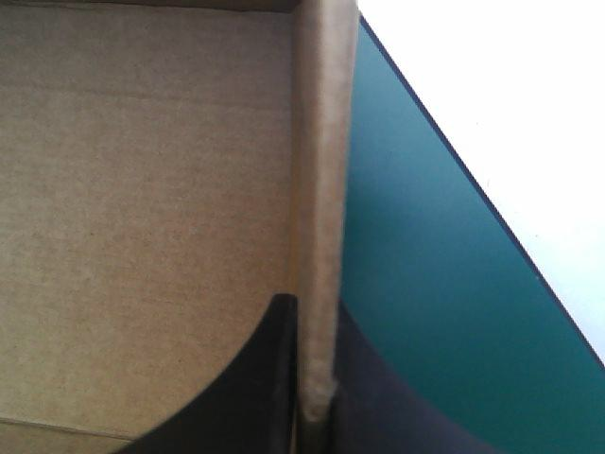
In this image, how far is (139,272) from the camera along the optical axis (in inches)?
6.85

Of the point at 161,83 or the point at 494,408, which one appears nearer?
the point at 161,83

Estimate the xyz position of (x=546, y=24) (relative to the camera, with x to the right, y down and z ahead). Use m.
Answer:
(0.104, -0.076, 0.199)

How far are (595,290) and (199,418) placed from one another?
0.677 ft

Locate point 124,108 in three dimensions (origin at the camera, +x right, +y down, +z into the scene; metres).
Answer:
(-0.061, -0.033, 0.162)

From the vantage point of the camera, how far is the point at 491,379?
0.687ft

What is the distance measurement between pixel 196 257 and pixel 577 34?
0.597 feet

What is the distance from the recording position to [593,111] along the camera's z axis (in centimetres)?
20.3

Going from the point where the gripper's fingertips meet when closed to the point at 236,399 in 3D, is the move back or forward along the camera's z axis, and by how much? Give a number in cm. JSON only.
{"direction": "back", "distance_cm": 4.9}

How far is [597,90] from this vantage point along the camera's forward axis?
0.201 metres

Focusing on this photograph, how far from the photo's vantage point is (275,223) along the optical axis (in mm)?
168

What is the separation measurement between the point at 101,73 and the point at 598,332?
0.768ft

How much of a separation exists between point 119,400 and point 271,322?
121 mm

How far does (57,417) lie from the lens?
19.1 cm

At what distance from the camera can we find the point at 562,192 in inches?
8.18

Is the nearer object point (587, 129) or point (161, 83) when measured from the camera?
point (161, 83)

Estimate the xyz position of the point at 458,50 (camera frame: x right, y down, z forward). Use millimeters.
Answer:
(68, -66, 202)

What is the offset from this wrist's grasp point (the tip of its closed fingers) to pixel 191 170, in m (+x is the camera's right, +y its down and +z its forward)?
(-0.040, -0.044, 0.042)

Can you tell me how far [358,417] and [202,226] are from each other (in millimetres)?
112

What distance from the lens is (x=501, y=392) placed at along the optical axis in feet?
0.689

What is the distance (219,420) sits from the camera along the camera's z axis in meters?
0.067

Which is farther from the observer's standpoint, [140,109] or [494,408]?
[494,408]

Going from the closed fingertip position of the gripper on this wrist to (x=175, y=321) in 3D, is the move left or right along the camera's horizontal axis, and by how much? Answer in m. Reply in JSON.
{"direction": "left", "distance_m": 0.049}

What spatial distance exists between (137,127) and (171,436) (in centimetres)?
12.2

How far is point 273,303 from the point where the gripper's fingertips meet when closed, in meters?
0.016
